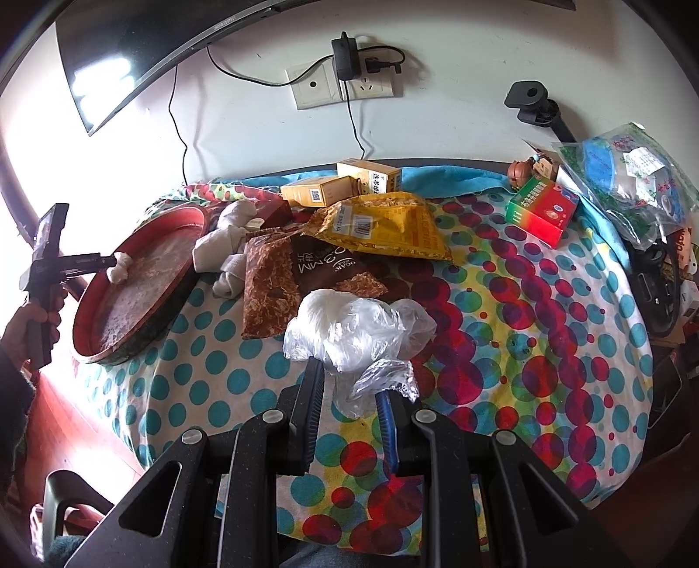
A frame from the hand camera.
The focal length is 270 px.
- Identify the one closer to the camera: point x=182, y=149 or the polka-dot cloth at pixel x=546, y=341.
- the polka-dot cloth at pixel x=546, y=341
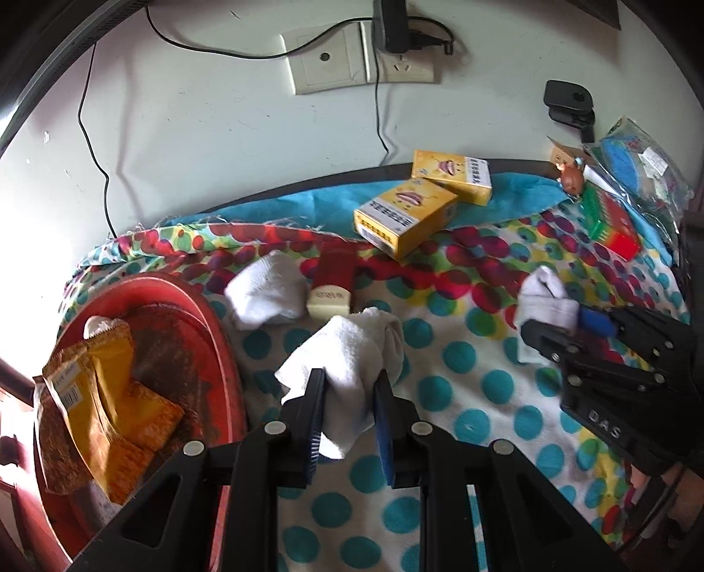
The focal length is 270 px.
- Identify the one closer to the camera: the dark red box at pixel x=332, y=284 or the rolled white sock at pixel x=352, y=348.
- the rolled white sock
